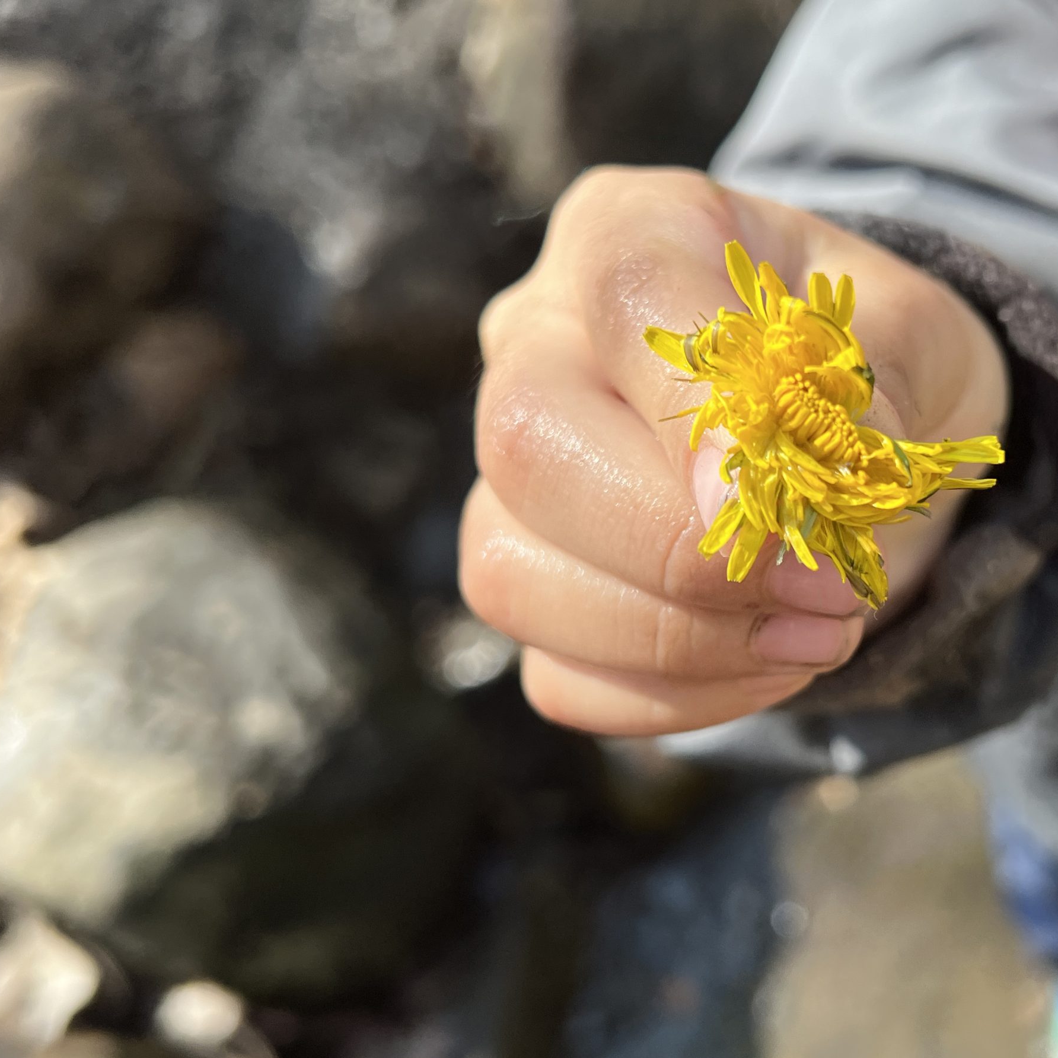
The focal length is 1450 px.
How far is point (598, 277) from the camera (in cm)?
16.2
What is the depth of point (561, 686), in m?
0.180
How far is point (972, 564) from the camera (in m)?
0.192
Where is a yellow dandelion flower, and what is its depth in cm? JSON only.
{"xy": [806, 430], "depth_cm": 15.1}
